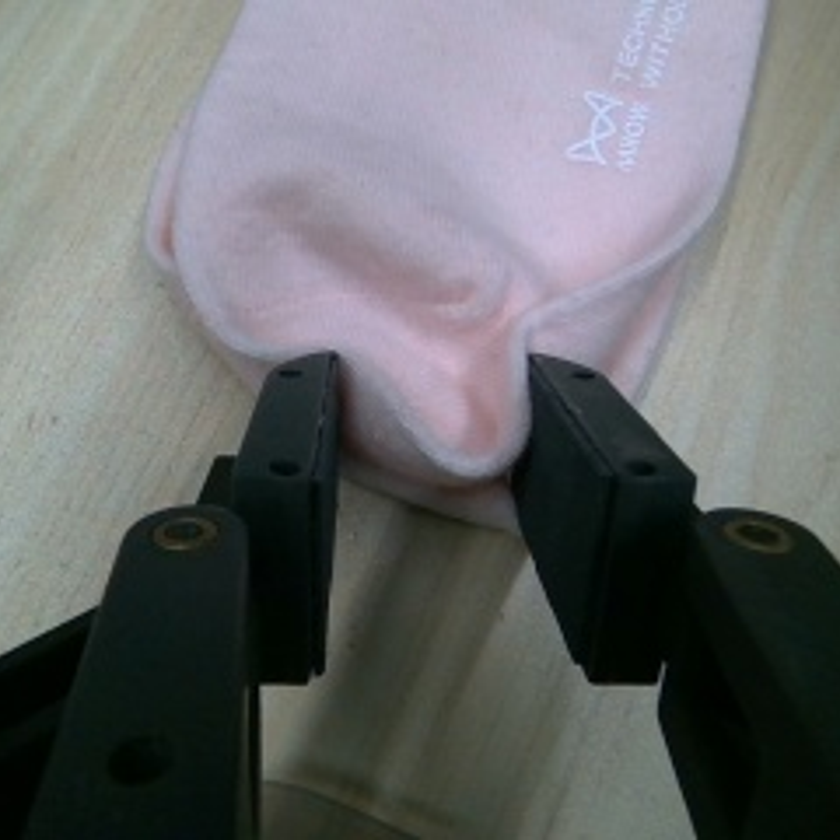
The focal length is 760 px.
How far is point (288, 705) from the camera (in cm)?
10.5
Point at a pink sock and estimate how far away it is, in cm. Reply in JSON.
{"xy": [446, 166], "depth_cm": 10.6}
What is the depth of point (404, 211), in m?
0.102
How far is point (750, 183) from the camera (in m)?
0.126
